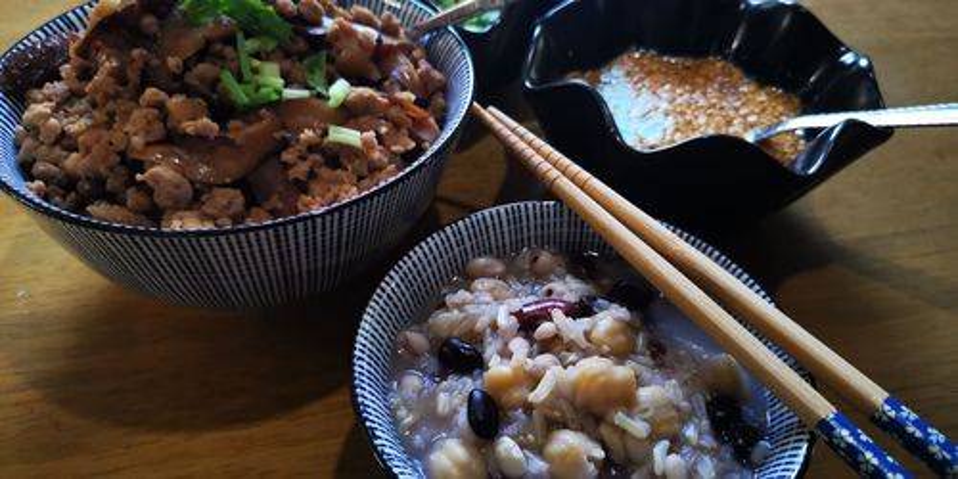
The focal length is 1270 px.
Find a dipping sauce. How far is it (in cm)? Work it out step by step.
Pixel: (690, 100)
Opposite edges: (571, 75), (798, 114)
Size in the image = sqrt((798 - 571)^2 + (114 - 75)^2) = 230 px
Physical size: about 8.2 cm
Depth = focal length * physical size / size in the image = 1270 * 8.2 / 230 = 45.3 cm
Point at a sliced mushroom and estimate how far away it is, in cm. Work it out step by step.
Pixel: (217, 152)
Opposite edges: (131, 156), (278, 142)
Size in the image = sqrt((278 - 131)^2 + (156 - 142)^2) = 148 px
Physical size: about 4.2 cm
Depth = focal length * physical size / size in the image = 1270 * 4.2 / 148 = 36.0 cm
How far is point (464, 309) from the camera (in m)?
0.352
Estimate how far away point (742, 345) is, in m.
0.310
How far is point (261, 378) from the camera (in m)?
0.369
